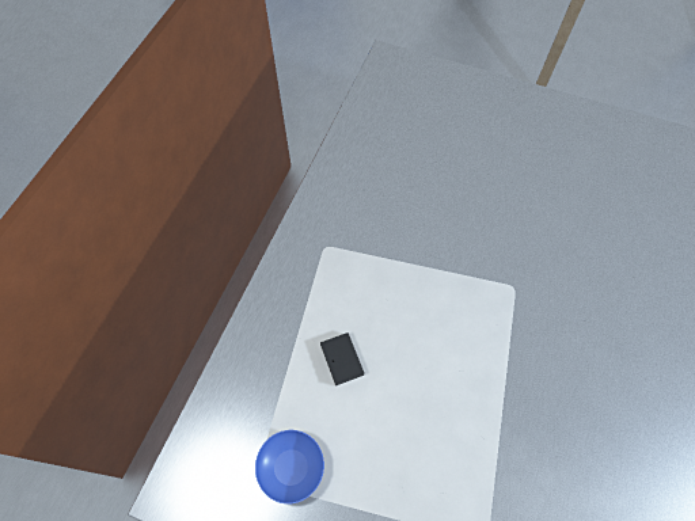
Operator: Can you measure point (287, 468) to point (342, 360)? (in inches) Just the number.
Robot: 7.6
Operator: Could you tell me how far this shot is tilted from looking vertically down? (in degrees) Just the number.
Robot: 26
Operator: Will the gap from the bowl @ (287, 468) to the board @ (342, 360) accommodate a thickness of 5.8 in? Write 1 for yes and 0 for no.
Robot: 0
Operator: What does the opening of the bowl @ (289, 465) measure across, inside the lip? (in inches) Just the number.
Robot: 4.1
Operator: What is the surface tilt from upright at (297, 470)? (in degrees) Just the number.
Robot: 90
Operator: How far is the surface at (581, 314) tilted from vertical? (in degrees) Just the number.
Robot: 90
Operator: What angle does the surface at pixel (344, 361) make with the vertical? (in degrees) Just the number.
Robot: 90
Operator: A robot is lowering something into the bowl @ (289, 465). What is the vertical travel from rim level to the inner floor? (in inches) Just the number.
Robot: 1.0
